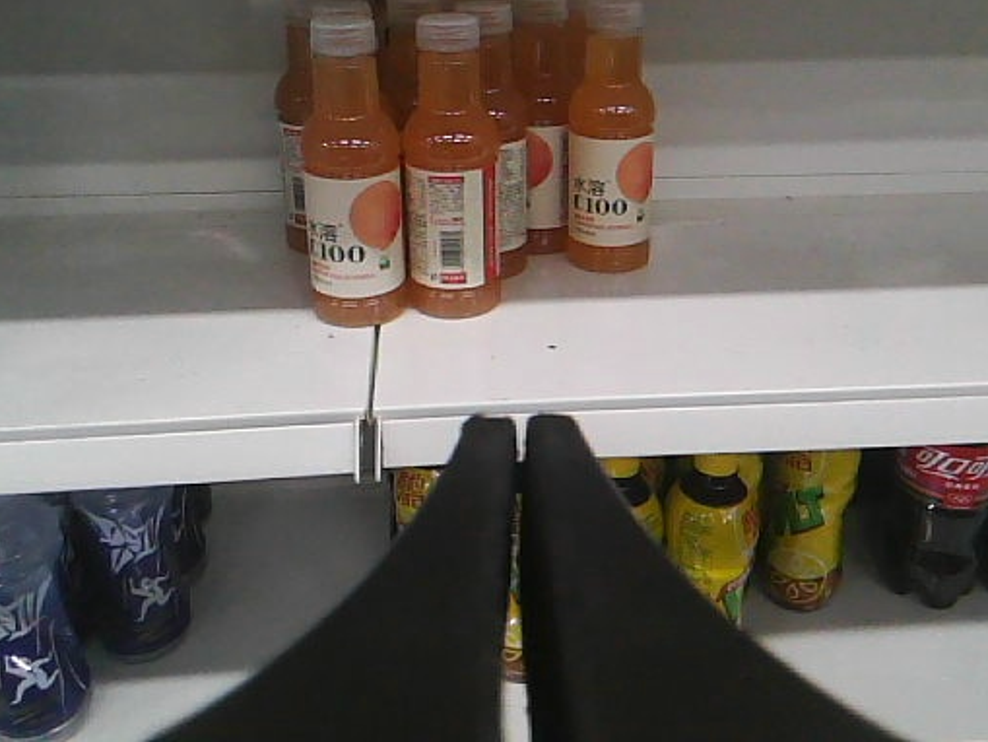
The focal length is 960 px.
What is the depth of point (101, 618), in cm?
74.0
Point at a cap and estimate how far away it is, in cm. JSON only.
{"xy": [494, 14], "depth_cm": 64.8}
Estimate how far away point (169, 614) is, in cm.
76.4
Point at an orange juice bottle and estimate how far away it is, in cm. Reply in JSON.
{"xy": [610, 105], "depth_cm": 68.7}
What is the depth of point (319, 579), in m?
0.847
